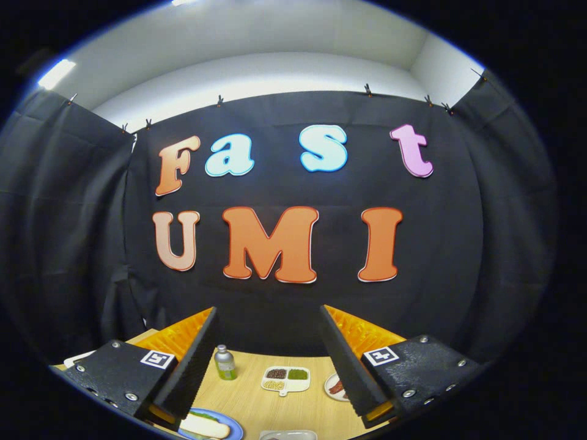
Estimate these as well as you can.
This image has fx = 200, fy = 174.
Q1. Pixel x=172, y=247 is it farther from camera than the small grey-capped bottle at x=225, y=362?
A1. yes

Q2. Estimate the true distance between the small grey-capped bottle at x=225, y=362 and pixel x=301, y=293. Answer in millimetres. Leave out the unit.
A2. 399

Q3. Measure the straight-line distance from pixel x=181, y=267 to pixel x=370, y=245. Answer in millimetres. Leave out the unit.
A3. 832

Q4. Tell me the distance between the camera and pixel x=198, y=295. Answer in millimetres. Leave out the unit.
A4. 798

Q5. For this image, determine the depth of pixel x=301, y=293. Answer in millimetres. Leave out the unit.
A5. 708

